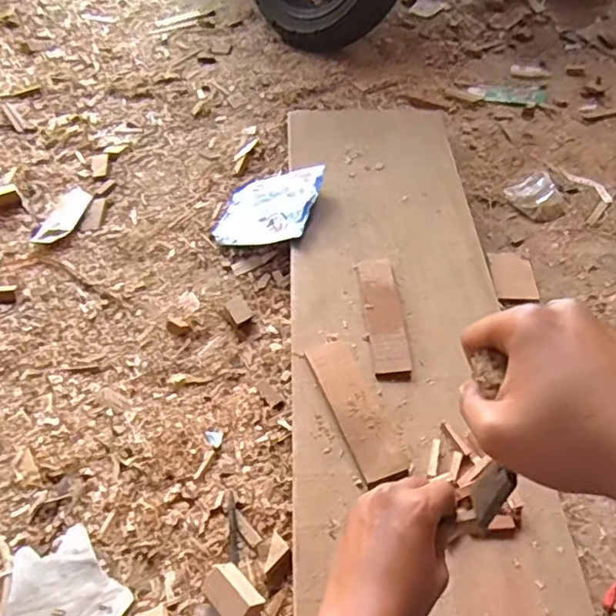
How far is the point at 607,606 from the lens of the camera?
58.7 centimetres

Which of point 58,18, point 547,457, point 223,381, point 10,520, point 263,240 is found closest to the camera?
point 547,457

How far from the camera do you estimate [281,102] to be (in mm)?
1187

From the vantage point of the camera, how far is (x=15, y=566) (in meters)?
0.617

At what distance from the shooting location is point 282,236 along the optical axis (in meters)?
0.867

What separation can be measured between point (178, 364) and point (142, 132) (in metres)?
0.547

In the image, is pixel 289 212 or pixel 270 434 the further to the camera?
pixel 289 212

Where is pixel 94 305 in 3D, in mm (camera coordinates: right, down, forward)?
(-310, -4, 862)

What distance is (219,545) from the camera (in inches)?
25.04

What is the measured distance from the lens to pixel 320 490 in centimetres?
62.5

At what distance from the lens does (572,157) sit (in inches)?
42.12

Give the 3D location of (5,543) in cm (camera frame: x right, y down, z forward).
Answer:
(-32.5, 25.2, 63.6)

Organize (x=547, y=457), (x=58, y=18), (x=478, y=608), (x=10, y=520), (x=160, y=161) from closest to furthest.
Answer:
(x=547, y=457) → (x=478, y=608) → (x=10, y=520) → (x=160, y=161) → (x=58, y=18)

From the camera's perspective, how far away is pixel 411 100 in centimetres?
117.2

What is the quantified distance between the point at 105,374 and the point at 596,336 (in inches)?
25.61

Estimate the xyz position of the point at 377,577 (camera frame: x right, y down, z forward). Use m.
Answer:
(0.044, 0.170, 0.375)

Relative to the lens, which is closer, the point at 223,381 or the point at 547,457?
the point at 547,457

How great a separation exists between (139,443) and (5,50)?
43.43 inches

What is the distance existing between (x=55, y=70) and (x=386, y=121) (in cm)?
74.8

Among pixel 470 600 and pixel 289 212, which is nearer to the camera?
pixel 470 600

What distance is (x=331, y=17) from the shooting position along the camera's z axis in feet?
4.202

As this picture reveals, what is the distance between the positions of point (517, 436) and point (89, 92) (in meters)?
1.213

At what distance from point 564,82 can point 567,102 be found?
7.9 cm
